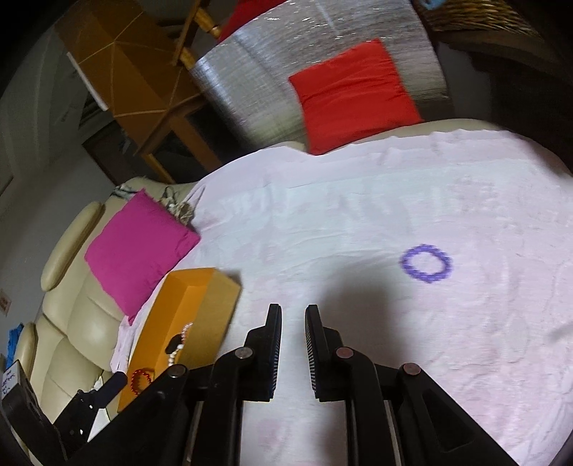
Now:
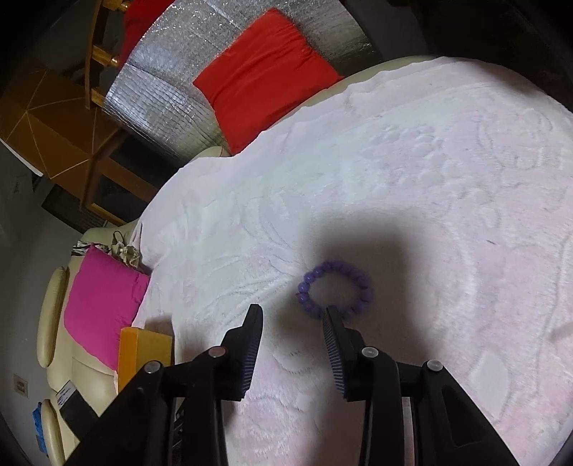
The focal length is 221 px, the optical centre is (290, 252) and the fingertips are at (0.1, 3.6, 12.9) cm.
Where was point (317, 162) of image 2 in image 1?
[412, 182]
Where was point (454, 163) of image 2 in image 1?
[503, 208]
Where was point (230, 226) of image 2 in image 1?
[328, 208]
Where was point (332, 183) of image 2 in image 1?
[425, 200]
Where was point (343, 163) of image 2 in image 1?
[433, 189]
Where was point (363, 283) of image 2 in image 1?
[448, 262]
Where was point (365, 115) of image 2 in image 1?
[449, 160]
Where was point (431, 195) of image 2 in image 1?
[487, 222]
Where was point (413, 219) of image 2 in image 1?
[476, 233]
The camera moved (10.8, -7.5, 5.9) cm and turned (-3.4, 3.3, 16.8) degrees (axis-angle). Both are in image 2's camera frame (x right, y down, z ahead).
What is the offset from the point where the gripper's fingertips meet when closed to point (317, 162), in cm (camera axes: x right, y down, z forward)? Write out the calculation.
Same point in image 1: (412, 182)
Lens distortion: too large to triangulate
Depth by eye: about 25.7 cm
Right of the camera: about 3.4 cm
Down from the camera: about -11.3 cm
From the fingertips = (right, down, depth) - fingertips = (3.4, -11.3, 25.7) - (0.1, 3.6, 12.9) = (3.3, -14.9, 12.8) cm
Between the fingers? no
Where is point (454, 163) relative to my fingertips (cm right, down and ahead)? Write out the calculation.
Same point in image 1: (503, 208)
Lens distortion: too large to triangulate
Depth by eye: about 14.0 cm
Right of the camera: about 14.3 cm
Down from the camera: about -7.7 cm
From the fingertips = (right, down, depth) - fingertips = (14.3, -7.7, 14.0) - (0.1, 3.6, 12.9) = (14.2, -11.3, 1.1) cm
Between the fingers? no
